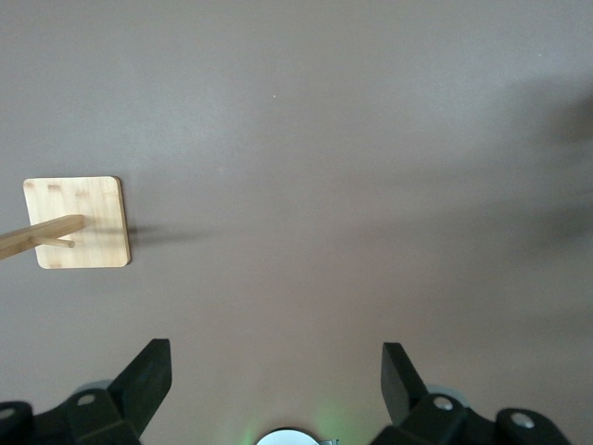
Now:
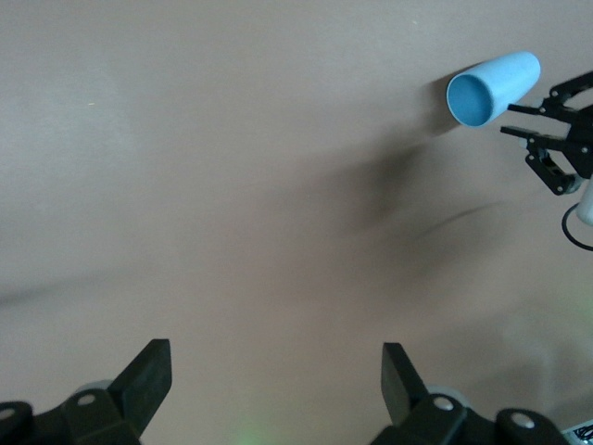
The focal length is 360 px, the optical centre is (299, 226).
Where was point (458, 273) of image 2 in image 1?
[553, 284]
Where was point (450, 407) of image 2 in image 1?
on the gripper
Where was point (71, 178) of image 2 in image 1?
[247, 150]
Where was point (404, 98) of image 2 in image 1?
[521, 118]
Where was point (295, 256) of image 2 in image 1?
[405, 241]
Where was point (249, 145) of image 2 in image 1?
[385, 141]
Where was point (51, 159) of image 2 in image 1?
[237, 134]
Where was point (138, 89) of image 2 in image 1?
[310, 89]
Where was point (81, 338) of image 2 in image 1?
[223, 279]
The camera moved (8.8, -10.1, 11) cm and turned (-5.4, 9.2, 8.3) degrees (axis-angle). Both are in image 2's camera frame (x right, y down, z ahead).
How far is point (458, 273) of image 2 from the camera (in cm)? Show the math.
Same point in image 1: (553, 284)
Lens distortion: small
Without the rotation = (553, 284) rotated by (5.4, -9.2, -8.3) degrees = (476, 216)
Disparity in y = 216 - 273 = -57 px
Pixels from centre = 216 - 226 = -10 px
Depth = (focal length · move down - pixels from centre · move ahead) / disparity = (360 · (-10.1) - (-10) · 11) / (-57) = (-3636 - (-110)) / (-57) = -3526 / (-57) = 61.9 cm
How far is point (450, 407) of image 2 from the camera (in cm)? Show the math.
Same point in image 1: it moves with the camera, so can't triangulate
Depth ≈ 10.3 cm
